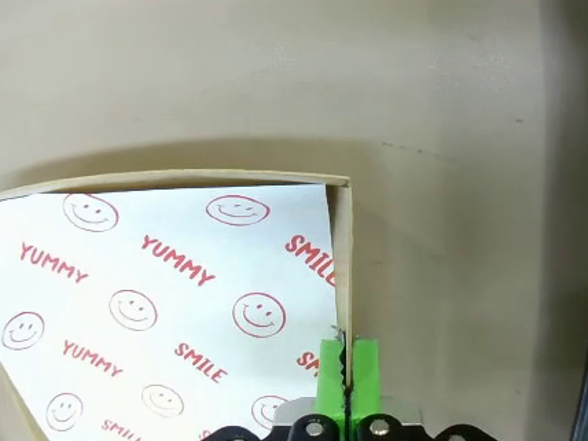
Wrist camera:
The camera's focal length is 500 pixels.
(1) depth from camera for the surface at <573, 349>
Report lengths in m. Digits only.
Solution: 0.149
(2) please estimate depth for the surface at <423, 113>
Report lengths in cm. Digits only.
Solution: 13.1
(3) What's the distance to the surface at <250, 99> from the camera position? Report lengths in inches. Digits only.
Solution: 5.4
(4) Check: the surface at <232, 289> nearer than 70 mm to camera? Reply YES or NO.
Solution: NO.
